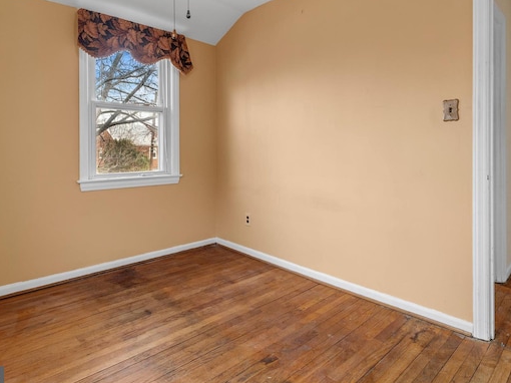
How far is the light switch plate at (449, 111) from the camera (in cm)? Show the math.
Edge pixels: (450, 99), (450, 121)
Real size ≈ 14.6 cm
Apparent size = 121 - 99 = 22 px
Focal length ≈ 330 px
Depth = focal length * real size / apparent size = 330 * 14.6 / 22 = 219.0 cm
